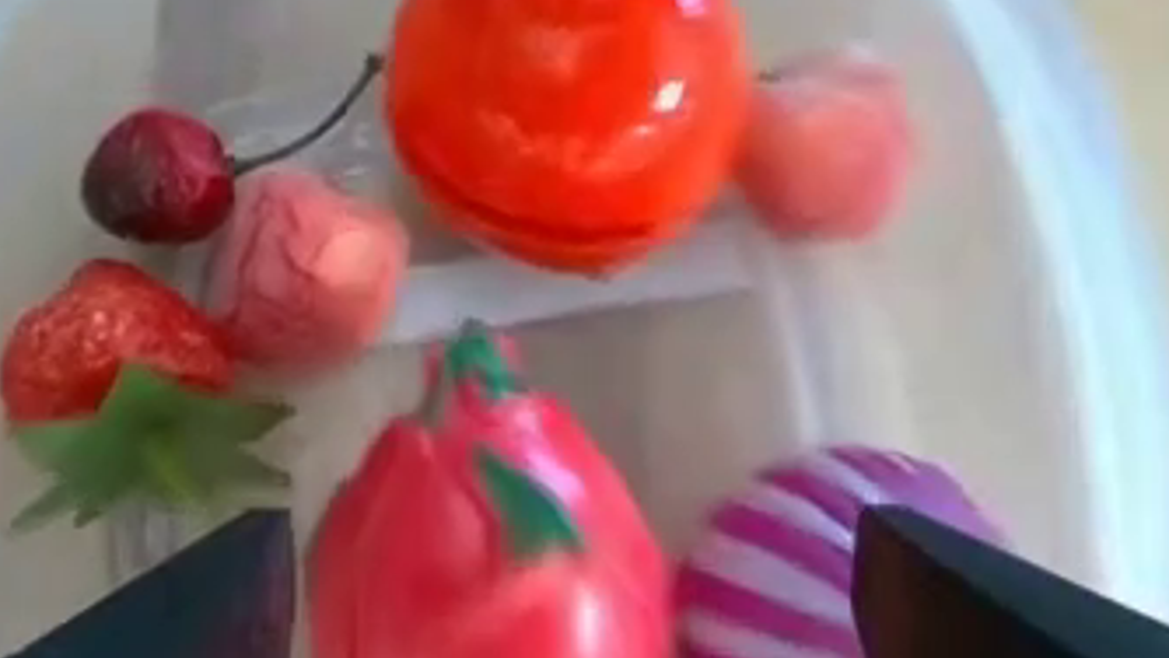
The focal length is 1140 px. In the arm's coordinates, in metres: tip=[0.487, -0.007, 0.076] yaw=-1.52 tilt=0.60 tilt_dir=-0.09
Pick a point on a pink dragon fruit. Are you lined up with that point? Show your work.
Pink dragon fruit: pixel (484, 614)
Going straight down, the gripper lands at: (554, 570)
Gap right in the picture ≈ -0.007 m
Gap up in the picture ≈ -0.005 m
Picture right, in the arm's axes = (cos(yaw), sin(yaw)) = (cos(-1.52), sin(-1.52)) = (0.051, -0.999)
Picture up, in the arm's axes = (-sin(yaw), cos(yaw)) = (0.999, 0.051)
Move = gap right · picture right + gap up · picture up = -0.007 · (0.051, -0.999) + (-0.005) · (0.999, 0.051) = (-0.005, 0.007) m
Target = tip + move = (0.487, -0.007) + (-0.005, 0.007) = (0.482, 0.000) m
Length of the move = √((-0.005)² + 0.007²) = 0.009 m
Lined up (within 0.02 m)? 0.009 < 0.02, so yes
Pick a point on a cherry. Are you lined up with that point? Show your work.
Cherry: pixel (169, 173)
Going straight down, the gripper lands at: (554, 570)
Gap right in the picture ≈ -0.051 m
Gap up in the picture ≈ 0.059 m
Picture right, in the arm's axes = (cos(yaw), sin(yaw)) = (cos(-1.52), sin(-1.52)) = (0.051, -0.999)
Picture up, in the arm's axes = (-sin(yaw), cos(yaw)) = (0.999, 0.051)
Move = gap right · picture right + gap up · picture up = -0.051 · (0.051, -0.999) + 0.059 · (0.999, 0.051) = (0.056, 0.054) m
Target = tip + move = (0.487, -0.007) + (0.056, 0.054) = (0.543, 0.047) m
Length of the move = √(0.056² + 0.054²) = 0.078 m
Lined up (within 0.02 m)? 0.078 ≥ 0.02, so no
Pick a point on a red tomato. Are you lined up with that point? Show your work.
Red tomato: pixel (568, 26)
Going straight down, the gripper lands at: (554, 570)
Gap right in the picture ≈ 0.004 m
Gap up in the picture ≈ 0.072 m
Picture right, in the arm's axes = (cos(yaw), sin(yaw)) = (cos(-1.52), sin(-1.52)) = (0.051, -0.999)
Picture up, in the arm's axes = (-sin(yaw), cos(yaw)) = (0.999, 0.051)
Move = gap right · picture right + gap up · picture up = 0.004 · (0.051, -0.999) + 0.072 · (0.999, 0.051) = (0.072, 0.000) m
Target = tip + move = (0.487, -0.007) + (0.072, 0.000) = (0.559, -0.007) m
Length of the move = √(0.072² + 0.000²) = 0.072 m
Lined up (within 0.02 m)? 0.072 ≥ 0.02, so no
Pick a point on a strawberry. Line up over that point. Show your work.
Strawberry: pixel (117, 365)
Going straight down, the gripper lands at: (554, 570)
Gap right in the picture ≈ -0.056 m
Gap up in the picture ≈ 0.029 m
Picture right, in the arm's axes = (cos(yaw), sin(yaw)) = (cos(-1.52), sin(-1.52)) = (0.051, -0.999)
Picture up, in the arm's axes = (-sin(yaw), cos(yaw)) = (0.999, 0.051)
Move = gap right · picture right + gap up · picture up = -0.056 · (0.051, -0.999) + 0.029 · (0.999, 0.051) = (0.026, 0.057) m
Target = tip + move = (0.487, -0.007) + (0.026, 0.057) = (0.513, 0.050) m
Length of the move = √(0.026² + 0.057²) = 0.063 m
Already lined up (within 0.02 m)? 0.063 ≥ 0.02, so no
